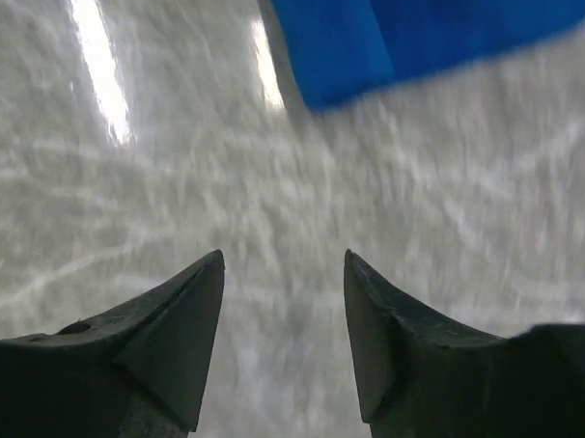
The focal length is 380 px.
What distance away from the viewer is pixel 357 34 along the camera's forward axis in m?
0.204

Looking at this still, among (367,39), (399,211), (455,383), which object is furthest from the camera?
(399,211)

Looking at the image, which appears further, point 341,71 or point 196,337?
point 341,71

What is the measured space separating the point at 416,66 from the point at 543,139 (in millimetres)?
116

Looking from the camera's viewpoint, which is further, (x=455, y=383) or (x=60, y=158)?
(x=60, y=158)

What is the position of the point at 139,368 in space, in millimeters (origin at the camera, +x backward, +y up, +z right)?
(-73, -29, -29)

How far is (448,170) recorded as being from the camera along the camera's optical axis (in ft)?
0.895

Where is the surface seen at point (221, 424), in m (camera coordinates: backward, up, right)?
(-0.276, -0.150, -0.052)

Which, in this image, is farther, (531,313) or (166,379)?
(531,313)

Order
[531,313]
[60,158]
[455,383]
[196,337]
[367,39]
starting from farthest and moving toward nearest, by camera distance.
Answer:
[531,313], [60,158], [367,39], [196,337], [455,383]

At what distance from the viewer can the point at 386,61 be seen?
0.685ft

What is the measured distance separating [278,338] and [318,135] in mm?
146

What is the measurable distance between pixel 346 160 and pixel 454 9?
0.416 feet

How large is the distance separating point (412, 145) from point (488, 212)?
3.15 inches

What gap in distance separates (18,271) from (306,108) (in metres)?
0.214

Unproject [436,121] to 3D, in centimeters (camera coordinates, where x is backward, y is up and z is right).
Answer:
(-26.7, 7.0, 10.3)

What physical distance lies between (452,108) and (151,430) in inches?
10.47

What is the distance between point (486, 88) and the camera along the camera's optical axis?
268mm

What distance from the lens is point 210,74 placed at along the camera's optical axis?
242mm

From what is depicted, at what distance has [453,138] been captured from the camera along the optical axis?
0.886 feet

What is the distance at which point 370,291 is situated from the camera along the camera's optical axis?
4.03 inches

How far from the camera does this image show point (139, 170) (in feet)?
0.801

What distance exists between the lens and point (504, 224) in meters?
0.285
